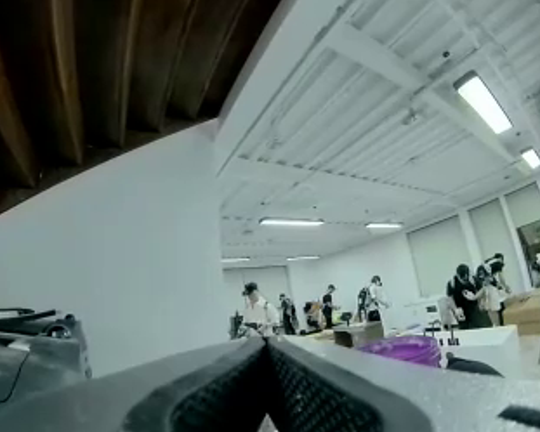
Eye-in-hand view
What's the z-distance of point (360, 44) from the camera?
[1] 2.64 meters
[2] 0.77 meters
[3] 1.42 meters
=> 3
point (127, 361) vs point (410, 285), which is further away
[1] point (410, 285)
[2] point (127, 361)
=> 1
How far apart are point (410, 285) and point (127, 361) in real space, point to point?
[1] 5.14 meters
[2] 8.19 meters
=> 1
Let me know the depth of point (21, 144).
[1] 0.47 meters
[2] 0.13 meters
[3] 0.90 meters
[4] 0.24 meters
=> 3
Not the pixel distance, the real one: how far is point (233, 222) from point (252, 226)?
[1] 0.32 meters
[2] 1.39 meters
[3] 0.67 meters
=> 1
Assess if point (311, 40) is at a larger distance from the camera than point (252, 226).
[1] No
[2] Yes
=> 1
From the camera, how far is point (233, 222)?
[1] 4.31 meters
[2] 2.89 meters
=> 1
